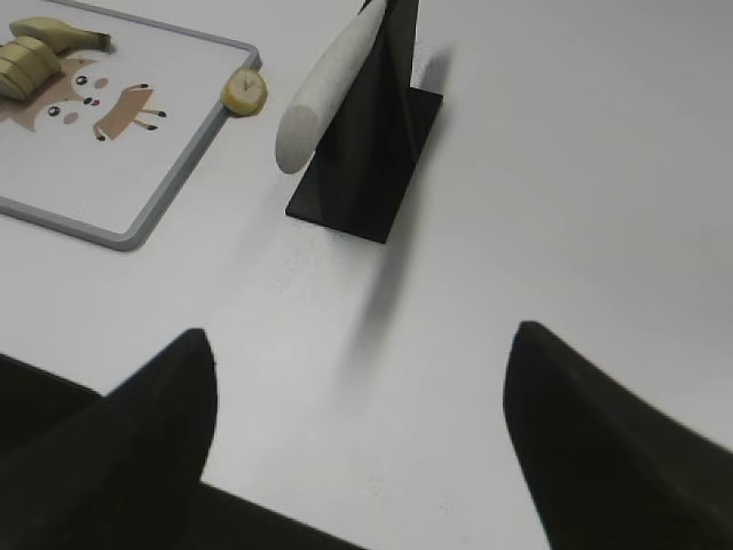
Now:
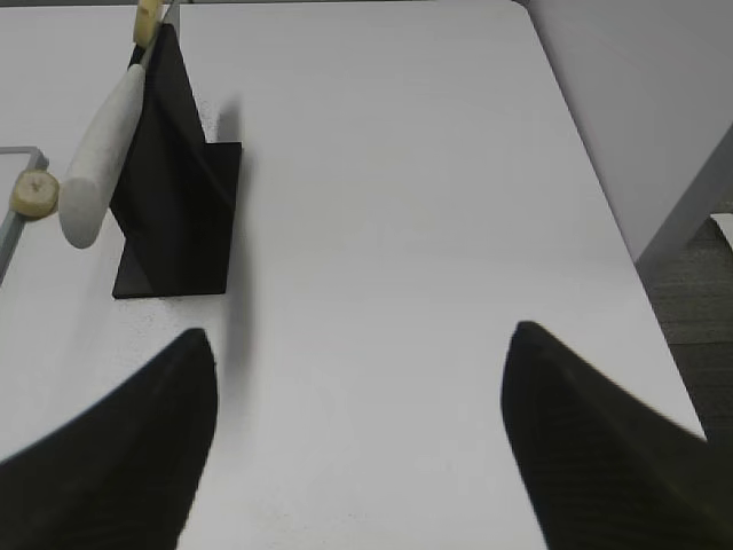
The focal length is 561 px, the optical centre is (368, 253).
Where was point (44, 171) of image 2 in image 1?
[256, 72]
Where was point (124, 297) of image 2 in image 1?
[294, 216]
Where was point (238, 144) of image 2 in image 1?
[440, 97]
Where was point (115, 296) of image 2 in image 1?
[287, 212]
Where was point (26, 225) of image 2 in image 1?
[229, 119]
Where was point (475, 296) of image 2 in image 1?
[643, 337]
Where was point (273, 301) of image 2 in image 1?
[427, 268]
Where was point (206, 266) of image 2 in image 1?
[375, 211]
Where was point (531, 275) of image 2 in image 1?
[716, 336]
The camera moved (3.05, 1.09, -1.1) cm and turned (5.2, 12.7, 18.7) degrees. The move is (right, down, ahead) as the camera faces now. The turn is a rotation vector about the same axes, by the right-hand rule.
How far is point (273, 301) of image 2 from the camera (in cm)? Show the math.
Match in image 1: (427, 268)
Lens distortion: small
Without the rotation = (427, 268) rotated by (-5.2, -12.7, -18.7) degrees = (314, 319)
Shift in x = 314 - 273 = 41 px
Pixels from centre = 314 - 368 = -54 px
Depth = (focal length * move right - pixels from centre * move ahead) / shift = (561 * 3.05 - (-54) * (-1.1)) / 41 = (1711.05 - 59.4) / 41 = 1651.65 / 41 = 40.3 cm
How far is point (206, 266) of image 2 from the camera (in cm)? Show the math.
Match in image 1: (375, 211)
Lens distortion: small
Without the rotation = (375, 211) rotated by (-5.2, -12.7, -18.7) degrees = (245, 281)
Shift in x = 245 - 206 = 39 px
Pixels from centre = 245 - 368 = -123 px
Depth = (focal length * move right - pixels from centre * move ahead) / shift = (561 * 3.05 - (-123) * (-1.1)) / 39 = (1711.05 - 135.3) / 39 = 1575.75 / 39 = 40.4 cm
